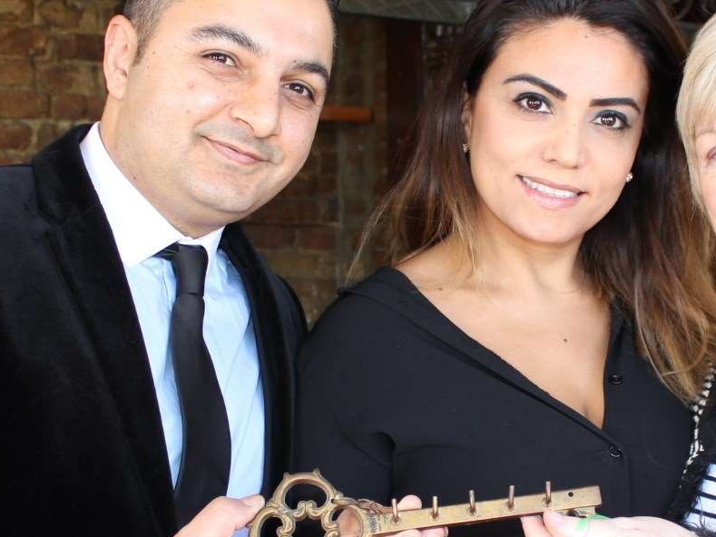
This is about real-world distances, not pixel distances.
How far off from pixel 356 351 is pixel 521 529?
14.0 inches

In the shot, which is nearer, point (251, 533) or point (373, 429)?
point (251, 533)

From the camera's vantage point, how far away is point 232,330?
6.02 ft

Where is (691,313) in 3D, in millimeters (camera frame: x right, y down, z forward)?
(547, 74, 2050)

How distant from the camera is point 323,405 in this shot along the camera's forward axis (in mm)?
1826

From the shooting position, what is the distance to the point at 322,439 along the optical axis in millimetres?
1799

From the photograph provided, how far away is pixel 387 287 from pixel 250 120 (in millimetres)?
382

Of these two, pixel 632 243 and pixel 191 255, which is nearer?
pixel 191 255

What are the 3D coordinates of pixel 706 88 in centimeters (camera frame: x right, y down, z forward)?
(47, -24, 170)

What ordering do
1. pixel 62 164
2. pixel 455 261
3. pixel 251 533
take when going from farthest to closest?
pixel 455 261
pixel 62 164
pixel 251 533

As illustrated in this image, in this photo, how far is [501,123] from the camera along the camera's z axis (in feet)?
6.49

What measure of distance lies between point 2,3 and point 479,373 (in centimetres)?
339

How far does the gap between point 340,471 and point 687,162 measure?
75 centimetres

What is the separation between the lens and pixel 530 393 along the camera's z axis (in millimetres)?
1805

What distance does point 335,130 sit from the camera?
18.9 ft

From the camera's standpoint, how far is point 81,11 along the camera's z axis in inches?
190

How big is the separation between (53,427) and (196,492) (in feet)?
0.71

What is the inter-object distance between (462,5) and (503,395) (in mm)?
1926

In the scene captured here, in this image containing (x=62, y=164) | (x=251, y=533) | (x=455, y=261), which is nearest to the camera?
(x=251, y=533)

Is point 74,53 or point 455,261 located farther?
point 74,53

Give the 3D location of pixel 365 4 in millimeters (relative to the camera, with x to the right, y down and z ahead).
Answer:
(19, -717, 3412)

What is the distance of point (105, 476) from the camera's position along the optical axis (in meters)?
1.48

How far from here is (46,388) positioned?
147cm
